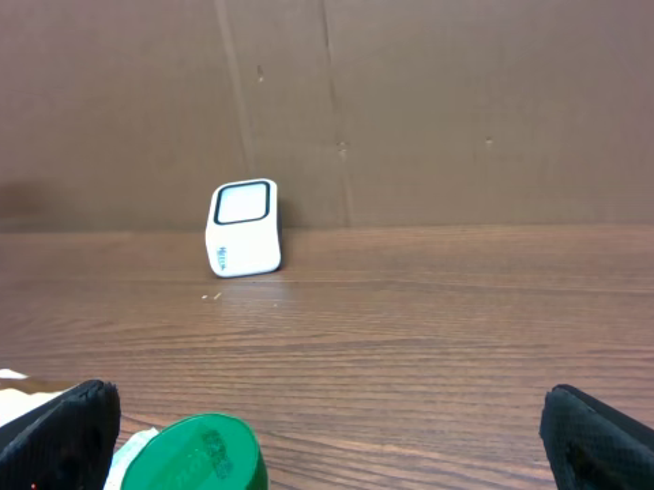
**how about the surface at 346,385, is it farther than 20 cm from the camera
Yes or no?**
yes

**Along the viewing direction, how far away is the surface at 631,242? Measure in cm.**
50.4 cm

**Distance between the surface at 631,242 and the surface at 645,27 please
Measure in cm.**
23.3 cm

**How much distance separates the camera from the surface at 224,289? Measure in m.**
0.534 m

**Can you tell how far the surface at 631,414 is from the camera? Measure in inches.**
11.7 in

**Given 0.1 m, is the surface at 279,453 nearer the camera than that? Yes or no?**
no

